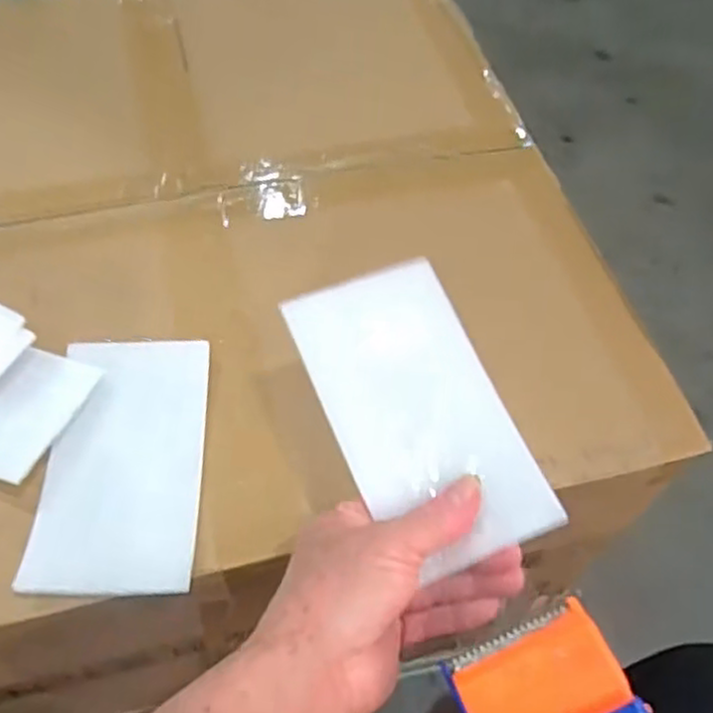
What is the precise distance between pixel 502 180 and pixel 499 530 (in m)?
0.29

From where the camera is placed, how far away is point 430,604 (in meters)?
0.32

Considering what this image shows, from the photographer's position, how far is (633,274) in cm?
135.7

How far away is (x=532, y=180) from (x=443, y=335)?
21.8 centimetres

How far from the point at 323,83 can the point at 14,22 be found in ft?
0.85

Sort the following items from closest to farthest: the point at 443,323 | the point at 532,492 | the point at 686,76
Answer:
the point at 532,492
the point at 443,323
the point at 686,76

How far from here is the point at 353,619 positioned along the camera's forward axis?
0.866ft

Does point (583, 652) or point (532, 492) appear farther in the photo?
point (532, 492)

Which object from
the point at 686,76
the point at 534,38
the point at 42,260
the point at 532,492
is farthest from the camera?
the point at 534,38

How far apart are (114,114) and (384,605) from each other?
17.05 inches

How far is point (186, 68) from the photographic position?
581 millimetres

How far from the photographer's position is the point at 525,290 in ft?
1.56

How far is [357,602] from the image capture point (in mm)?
266

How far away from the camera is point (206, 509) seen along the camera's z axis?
370 mm

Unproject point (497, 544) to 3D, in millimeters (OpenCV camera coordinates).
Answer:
(61, 81, 311)

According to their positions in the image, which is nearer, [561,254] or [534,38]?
[561,254]

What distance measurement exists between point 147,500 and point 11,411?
88mm

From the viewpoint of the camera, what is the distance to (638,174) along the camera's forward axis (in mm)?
1398

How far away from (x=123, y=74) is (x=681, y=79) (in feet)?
4.38

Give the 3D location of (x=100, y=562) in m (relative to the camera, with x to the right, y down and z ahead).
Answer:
(-0.122, 0.098, 0.343)

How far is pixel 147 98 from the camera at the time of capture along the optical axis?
1.831ft

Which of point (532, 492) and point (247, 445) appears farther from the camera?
point (247, 445)

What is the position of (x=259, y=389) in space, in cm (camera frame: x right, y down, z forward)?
(-5.6, 1.9, 41.7)
